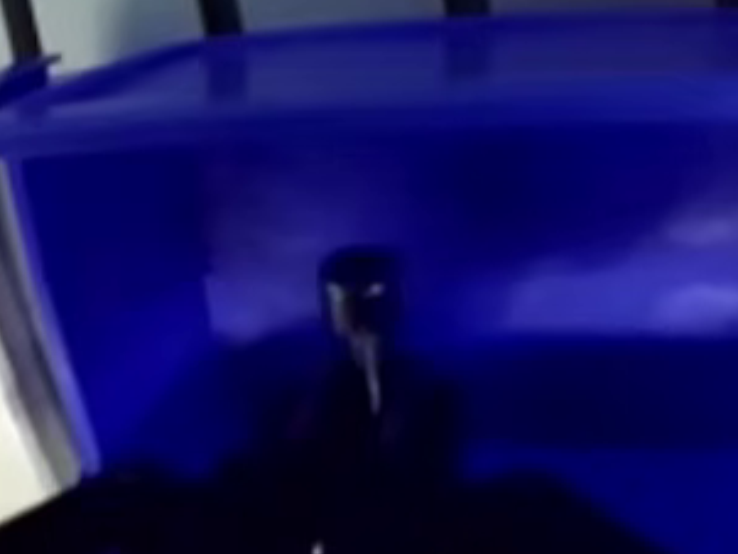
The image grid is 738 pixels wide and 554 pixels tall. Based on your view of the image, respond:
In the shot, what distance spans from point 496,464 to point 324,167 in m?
0.073

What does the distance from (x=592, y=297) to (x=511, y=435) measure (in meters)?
0.037

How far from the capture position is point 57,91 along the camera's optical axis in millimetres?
138

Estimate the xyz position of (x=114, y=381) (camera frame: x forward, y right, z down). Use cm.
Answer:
(18.9, -5.3, 2.1)

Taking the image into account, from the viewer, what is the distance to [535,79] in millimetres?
98

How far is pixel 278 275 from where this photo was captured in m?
0.200

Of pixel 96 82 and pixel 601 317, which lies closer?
pixel 96 82

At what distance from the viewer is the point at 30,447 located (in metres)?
0.231

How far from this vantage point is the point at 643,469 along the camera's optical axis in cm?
18.4

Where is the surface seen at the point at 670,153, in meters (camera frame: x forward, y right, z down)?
(0.166, 0.055, -0.023)

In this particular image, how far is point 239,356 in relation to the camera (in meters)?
0.210

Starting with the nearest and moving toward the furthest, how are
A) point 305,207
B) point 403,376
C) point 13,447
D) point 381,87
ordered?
point 381,87
point 403,376
point 305,207
point 13,447

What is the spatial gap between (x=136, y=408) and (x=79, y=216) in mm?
43

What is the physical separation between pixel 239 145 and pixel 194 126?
8.5 cm

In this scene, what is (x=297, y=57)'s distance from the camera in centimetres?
14.3

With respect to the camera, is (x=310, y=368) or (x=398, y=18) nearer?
(x=398, y=18)

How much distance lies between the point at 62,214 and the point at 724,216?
126 millimetres

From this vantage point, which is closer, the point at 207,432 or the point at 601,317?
the point at 601,317

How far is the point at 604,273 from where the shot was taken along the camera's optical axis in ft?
0.585

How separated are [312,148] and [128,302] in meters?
0.049

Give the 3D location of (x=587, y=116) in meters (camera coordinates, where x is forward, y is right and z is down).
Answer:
(0.095, 0.022, -0.017)

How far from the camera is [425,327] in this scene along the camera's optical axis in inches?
7.64

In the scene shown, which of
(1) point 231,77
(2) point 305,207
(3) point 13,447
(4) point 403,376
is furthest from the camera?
(3) point 13,447
